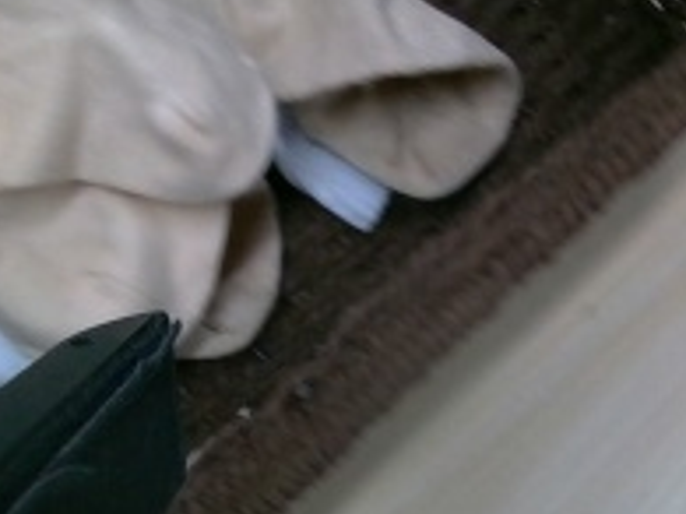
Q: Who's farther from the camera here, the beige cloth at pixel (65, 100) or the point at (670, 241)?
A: point at (670, 241)
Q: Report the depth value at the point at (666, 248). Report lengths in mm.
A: 271
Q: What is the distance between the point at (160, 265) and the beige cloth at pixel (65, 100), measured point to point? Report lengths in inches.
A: 1.8
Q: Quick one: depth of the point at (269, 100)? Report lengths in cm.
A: 20.9
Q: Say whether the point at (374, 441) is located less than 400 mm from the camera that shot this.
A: yes
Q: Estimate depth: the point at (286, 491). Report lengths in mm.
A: 145
